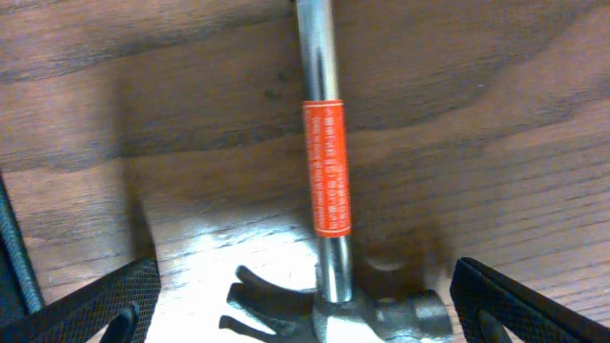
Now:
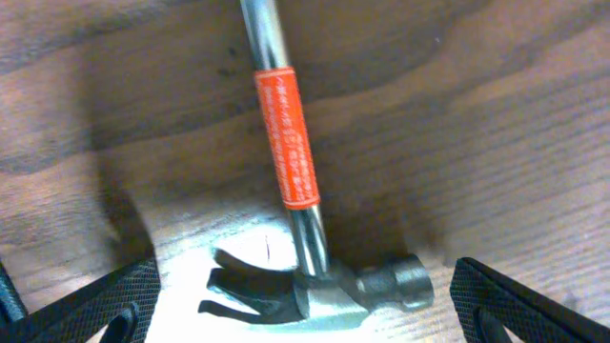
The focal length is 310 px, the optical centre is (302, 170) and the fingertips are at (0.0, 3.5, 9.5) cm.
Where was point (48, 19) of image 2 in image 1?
[110, 29]
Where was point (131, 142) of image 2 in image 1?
[170, 152]
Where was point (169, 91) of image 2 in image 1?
[214, 108]
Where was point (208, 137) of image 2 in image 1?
[246, 156]
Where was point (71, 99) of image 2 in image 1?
[118, 106]
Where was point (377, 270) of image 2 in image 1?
[397, 303]
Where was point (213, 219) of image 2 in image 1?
[241, 235]
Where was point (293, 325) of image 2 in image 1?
out of view
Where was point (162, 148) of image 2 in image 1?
[200, 161]
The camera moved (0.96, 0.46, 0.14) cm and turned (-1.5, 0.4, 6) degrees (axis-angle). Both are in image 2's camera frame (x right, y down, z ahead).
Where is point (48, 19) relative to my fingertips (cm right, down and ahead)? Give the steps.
Match in image 1: (110, 29)
Lens distortion: small
Without the rotation = (110, 29) rotated by (1.5, -0.4, -6) degrees = (90, 40)
Disparity in x = 90 - 48 = 42 px
Pixels from centre = 90 - 302 = -212 px
Depth = (focal length · move right - pixels from centre · move ahead) / disparity = (310 · 0.96 - (-212) · 0.14) / 42 = (297.6 - (-29.68)) / 42 = 327.28 / 42 = 7.8 cm
Right of the camera = (x - centre x) · depth / focal length = (48 - 302) · 7.8 / 310 = -6.4 cm
Down from the camera = (y - centre y) · depth / focal length = (19 - 170) · 7.8 / 310 = -3.8 cm
From the fingertips = (right, down, depth) - fingertips = (-6.4, -3.8, 7.8) - (0.0, 3.5, 9.5) = (-6.4, -7.3, -1.7) cm
If I closed now, would that point be between the fingertips? no
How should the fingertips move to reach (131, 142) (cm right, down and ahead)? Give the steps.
Match in image 1: (170, 152)
Lens distortion: small
Without the rotation = (170, 152) rotated by (1.5, -0.4, -6) degrees = (166, 158)
Disparity in x = 166 - 131 = 35 px
Pixels from centre = 166 - 302 = -136 px
Depth = (focal length · move right - pixels from centre · move ahead) / disparity = (310 · 0.96 - (-136) · 0.14) / 35 = (297.6 - (-19.04)) / 35 = 316.64 / 35 = 9.0 cm
Right of the camera = (x - centre x) · depth / focal length = (131 - 302) · 9.0 / 310 = -5.0 cm
Down from the camera = (y - centre y) · depth / focal length = (142 - 170) · 9.0 / 310 = -0.8 cm
From the fingertips = (right, down, depth) - fingertips = (-5.0, -0.8, 9.0) - (0.0, 3.5, 9.5) = (-5.0, -4.3, -0.5) cm
If I closed now, would that point be between the fingertips? no
